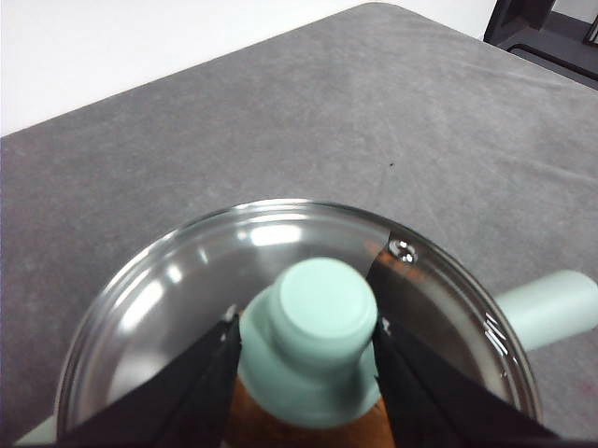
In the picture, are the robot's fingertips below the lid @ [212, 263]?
yes
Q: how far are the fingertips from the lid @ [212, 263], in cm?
8.1cm
